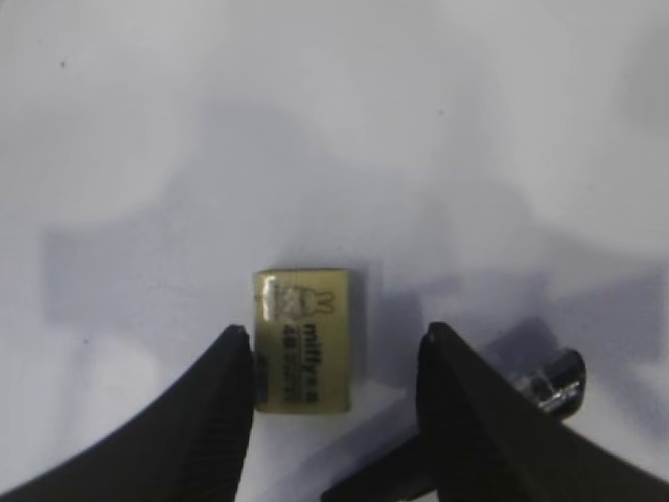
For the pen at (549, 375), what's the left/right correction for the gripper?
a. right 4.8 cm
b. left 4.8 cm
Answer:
a.
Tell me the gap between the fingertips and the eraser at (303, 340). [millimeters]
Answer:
10 mm.
